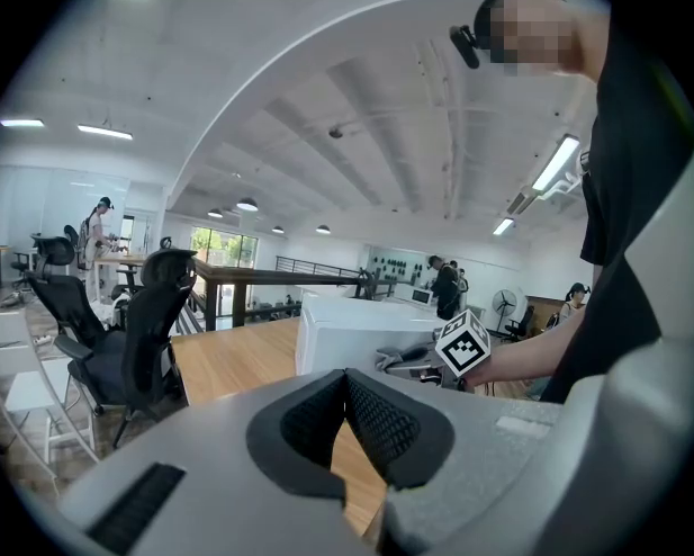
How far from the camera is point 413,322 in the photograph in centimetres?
44.4

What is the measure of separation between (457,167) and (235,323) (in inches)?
154.25

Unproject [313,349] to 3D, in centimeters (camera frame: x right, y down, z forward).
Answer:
(-6.3, 13.3, 30.0)

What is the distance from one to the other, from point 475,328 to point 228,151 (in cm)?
522.5

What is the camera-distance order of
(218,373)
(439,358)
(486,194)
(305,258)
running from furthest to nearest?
1. (305,258)
2. (486,194)
3. (218,373)
4. (439,358)

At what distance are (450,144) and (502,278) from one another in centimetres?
405.6

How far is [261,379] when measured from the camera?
0.43 meters

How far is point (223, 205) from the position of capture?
203.70 inches

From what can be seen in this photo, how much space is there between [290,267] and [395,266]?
13.811 feet

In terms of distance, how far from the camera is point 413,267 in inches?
215.18

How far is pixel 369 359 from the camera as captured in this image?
0.34 meters

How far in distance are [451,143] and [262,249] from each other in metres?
6.72

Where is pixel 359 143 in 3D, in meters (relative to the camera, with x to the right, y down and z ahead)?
(0.263, -2.803, 3.036)

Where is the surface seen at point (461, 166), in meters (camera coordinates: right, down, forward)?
(2.085, -2.052, 2.462)

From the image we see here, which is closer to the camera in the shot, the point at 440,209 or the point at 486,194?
the point at 486,194

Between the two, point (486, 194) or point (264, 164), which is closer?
point (486, 194)

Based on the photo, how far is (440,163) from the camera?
2914 mm

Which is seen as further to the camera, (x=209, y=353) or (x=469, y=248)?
(x=469, y=248)

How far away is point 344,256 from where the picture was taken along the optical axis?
6.20 m

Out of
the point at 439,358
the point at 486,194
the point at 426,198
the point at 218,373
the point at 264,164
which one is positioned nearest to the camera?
the point at 439,358

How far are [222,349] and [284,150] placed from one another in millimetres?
4520

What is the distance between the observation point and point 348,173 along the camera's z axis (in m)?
4.14

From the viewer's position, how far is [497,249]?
4.10 metres
